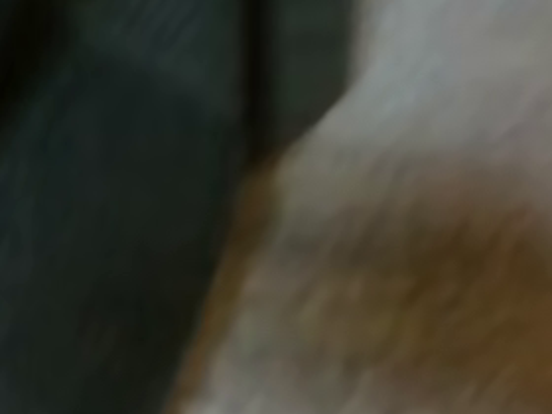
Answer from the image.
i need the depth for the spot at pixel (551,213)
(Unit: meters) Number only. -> 0.285
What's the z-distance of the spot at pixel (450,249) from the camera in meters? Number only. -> 0.286
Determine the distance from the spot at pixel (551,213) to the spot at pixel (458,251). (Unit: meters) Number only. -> 0.023
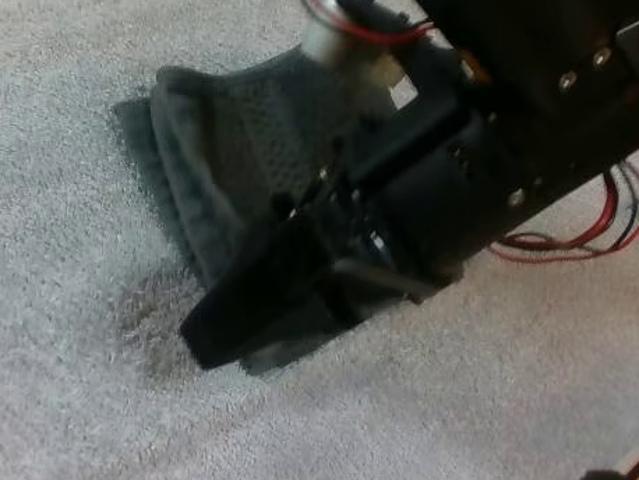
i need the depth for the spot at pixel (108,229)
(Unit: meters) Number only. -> 0.399
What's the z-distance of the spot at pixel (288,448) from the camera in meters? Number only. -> 0.403
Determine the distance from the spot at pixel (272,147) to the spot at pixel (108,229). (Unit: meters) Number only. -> 0.102
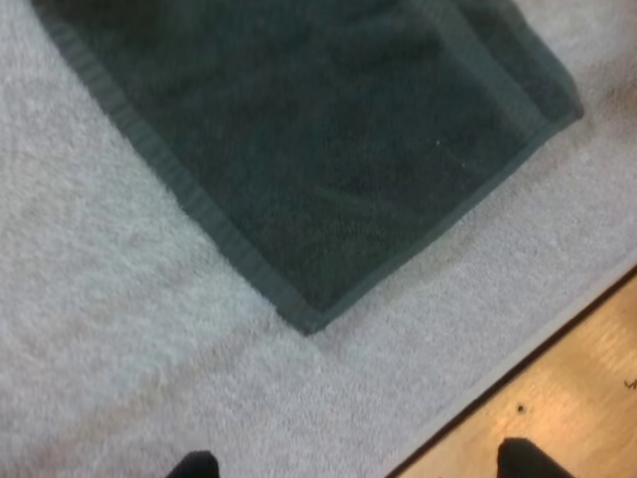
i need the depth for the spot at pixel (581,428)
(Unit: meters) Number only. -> 0.364
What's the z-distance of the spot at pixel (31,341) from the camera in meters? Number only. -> 0.285
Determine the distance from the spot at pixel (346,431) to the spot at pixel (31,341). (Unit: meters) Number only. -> 0.156
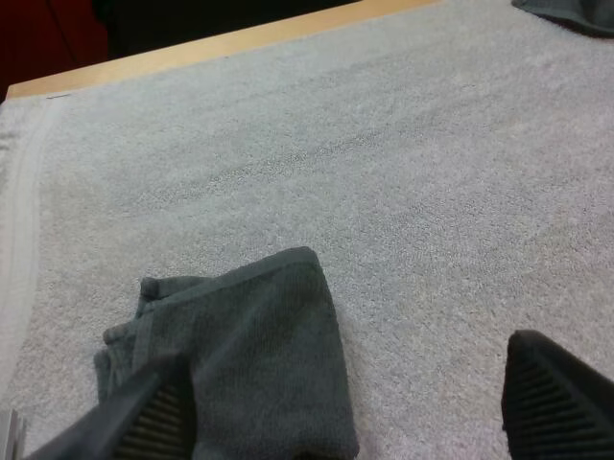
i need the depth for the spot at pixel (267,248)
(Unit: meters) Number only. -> 0.349
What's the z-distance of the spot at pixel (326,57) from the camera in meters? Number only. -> 0.491
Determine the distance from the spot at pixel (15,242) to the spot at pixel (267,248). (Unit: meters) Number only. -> 0.162
